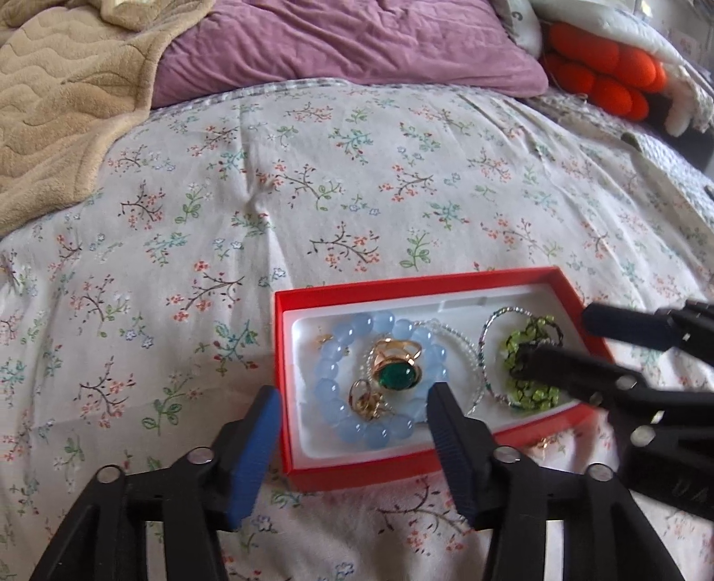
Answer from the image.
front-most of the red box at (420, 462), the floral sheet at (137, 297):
red box
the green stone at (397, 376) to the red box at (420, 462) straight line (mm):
42
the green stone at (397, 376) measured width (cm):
1.8
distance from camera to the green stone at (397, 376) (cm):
15.2
